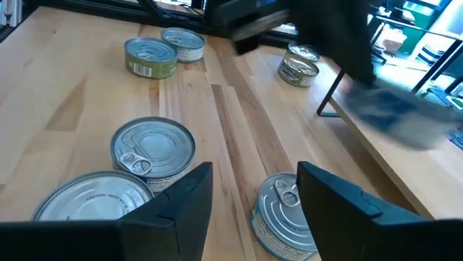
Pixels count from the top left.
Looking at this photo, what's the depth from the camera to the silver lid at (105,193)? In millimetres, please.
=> 199
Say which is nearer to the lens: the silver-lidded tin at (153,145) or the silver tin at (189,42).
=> silver-lidded tin
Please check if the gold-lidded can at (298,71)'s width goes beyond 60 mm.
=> Yes.
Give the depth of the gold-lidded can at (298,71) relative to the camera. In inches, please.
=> 19.5
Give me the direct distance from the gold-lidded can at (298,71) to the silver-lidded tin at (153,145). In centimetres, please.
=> 35.7
